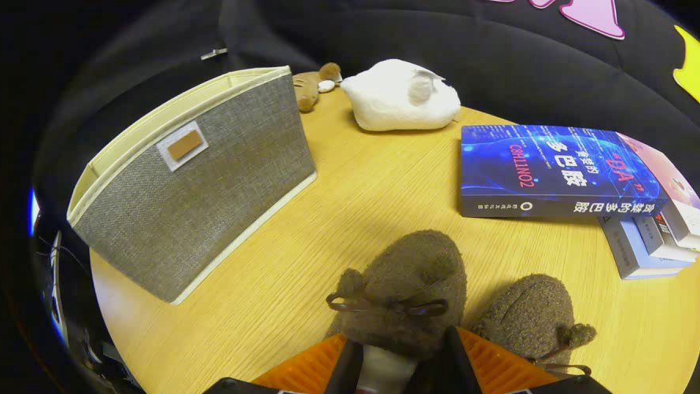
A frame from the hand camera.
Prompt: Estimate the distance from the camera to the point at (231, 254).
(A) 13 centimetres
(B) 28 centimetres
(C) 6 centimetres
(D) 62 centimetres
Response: B

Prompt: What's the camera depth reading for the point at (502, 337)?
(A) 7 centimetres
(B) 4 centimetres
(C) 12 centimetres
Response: C

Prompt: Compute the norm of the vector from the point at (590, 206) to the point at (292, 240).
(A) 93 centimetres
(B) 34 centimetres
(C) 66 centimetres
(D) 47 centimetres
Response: B

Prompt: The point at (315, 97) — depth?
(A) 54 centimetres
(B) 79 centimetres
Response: A

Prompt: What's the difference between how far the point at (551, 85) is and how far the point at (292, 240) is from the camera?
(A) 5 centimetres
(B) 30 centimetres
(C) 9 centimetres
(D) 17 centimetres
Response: C

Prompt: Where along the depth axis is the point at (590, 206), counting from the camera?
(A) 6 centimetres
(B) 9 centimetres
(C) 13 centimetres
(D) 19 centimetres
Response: D

